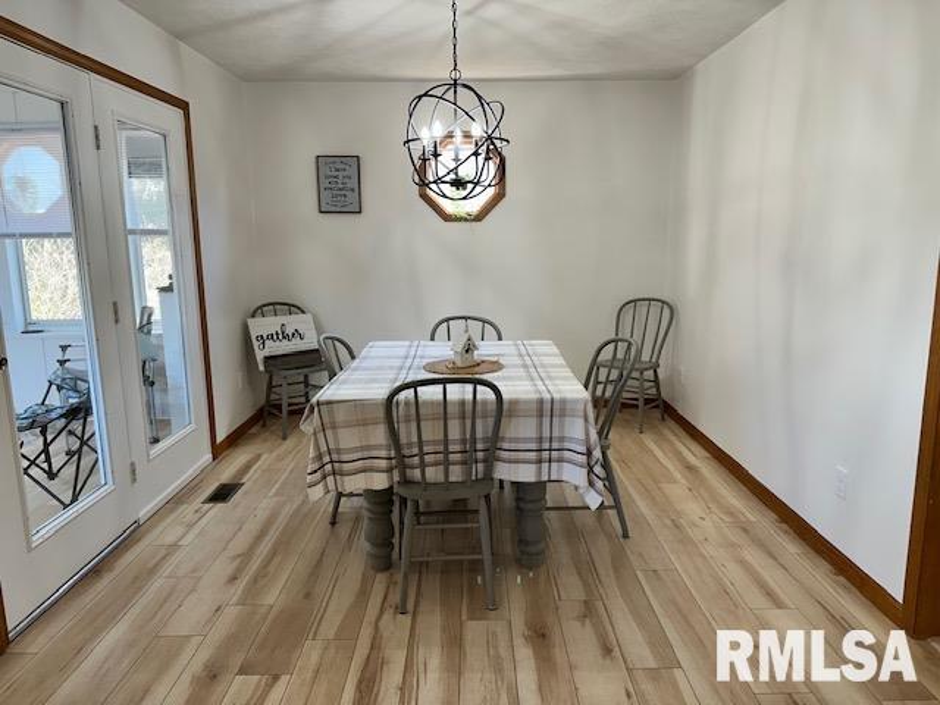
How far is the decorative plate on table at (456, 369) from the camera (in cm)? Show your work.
Edges: (423, 367), (503, 367)
Physical span ≈ 37.1 cm
Apparent span = 503 − 423 = 80 px
Focal length ≈ 630 px
Depth = focal length × physical span / apparent span = 630 × 37.1 / 80 = 292.2 cm
